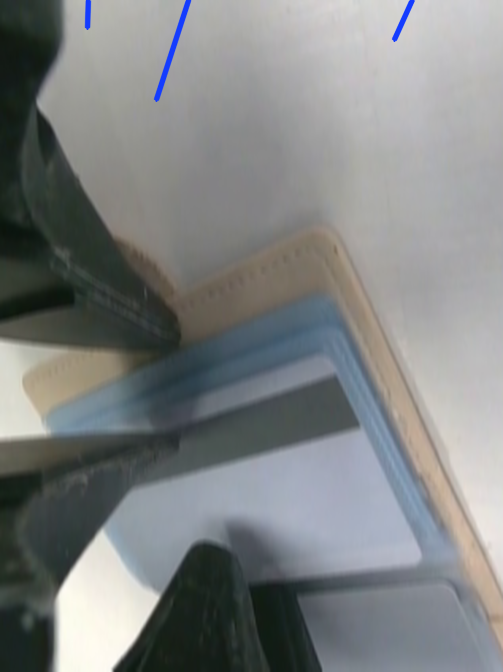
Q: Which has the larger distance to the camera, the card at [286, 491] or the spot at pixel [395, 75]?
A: The card at [286, 491].
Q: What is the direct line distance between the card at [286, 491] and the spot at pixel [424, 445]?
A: Approx. 3.7 cm.
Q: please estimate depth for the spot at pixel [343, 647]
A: Approx. 16.5 cm.
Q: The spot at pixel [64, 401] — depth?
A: Approx. 17.5 cm.
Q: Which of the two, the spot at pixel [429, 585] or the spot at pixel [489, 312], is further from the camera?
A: The spot at pixel [429, 585].
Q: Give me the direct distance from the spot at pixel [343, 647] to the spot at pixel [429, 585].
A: Approx. 3.6 cm.
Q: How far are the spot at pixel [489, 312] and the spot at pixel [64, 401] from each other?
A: Approx. 11.5 cm.
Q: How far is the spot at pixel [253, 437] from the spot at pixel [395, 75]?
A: Approx. 8.3 cm.
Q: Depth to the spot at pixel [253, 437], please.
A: Approx. 15.1 cm.
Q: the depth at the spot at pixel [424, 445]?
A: Approx. 13.5 cm.
